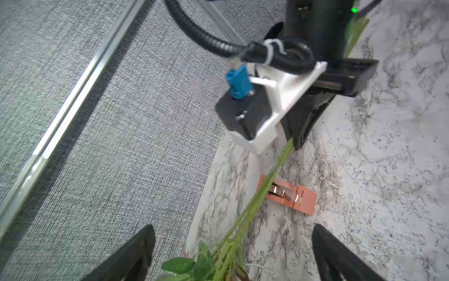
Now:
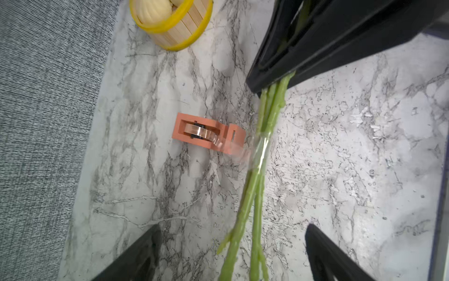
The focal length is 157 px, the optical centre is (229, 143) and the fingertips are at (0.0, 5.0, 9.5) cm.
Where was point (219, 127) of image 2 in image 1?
[291, 188]
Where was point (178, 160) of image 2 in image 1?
[259, 212]
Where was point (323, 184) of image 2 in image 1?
[416, 264]
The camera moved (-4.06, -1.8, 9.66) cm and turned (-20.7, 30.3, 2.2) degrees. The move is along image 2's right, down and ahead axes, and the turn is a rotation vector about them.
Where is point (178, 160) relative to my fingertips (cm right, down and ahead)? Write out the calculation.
Match in image 1: (259, 212)
Lens distortion: small
Without the rotation = (259, 212) rotated by (20.7, -30.3, -2.2) degrees = (175, 152)
Parallax in y = 152 - 160 = -8 px, too small to triangulate
Depth ≈ 31.7 cm
Right of the camera ≈ -10.3 cm
Down from the camera ≈ 3.2 cm
From the fingertips = (right, down, depth) - fingertips = (-10.3, 3.2, 31.7) - (0.0, 5.0, 9.5) = (-10.3, -1.8, 22.2) cm
Is that point where the fingertips would close? no
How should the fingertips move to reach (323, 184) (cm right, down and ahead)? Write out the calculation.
Match in image 1: (416, 264)
Lens distortion: small
Without the rotation = (416, 264) rotated by (20.7, -30.3, -2.2) degrees = (275, 166)
Parallax in x = 275 - 323 = -48 px
Pixels from centre = 275 - 229 = 46 px
Depth = (focal length · move right - pixels from centre · move ahead) / parallax = (157 · (-4.06) - 46 · 9.66) / (-48) = (-637.42 - 444.36) / (-48) = -1081.78 / (-48) = 22.5 cm
Right of the camera ≈ 13.5 cm
Down from the camera ≈ 5.5 cm
From the fingertips = (right, down, depth) - fingertips = (13.5, 5.5, 22.5) - (0.0, 5.0, 9.5) = (13.5, 0.5, 13.0) cm
Is that point where the fingertips would close? no
